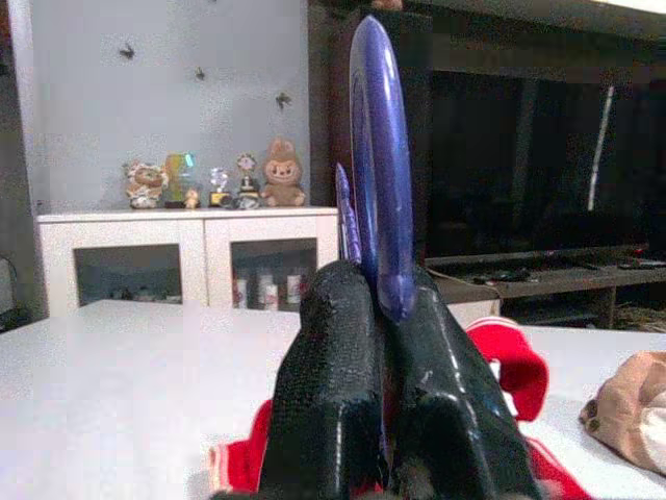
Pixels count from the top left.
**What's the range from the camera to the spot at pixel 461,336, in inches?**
Somewhere near 2.7 inches.

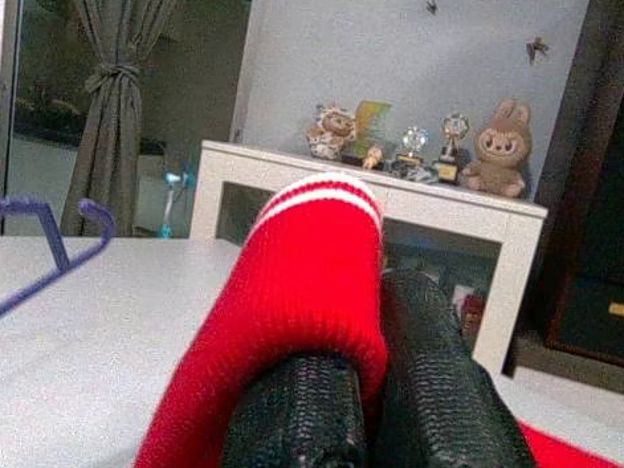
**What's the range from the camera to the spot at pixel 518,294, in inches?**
Somewhere near 40.7 inches.

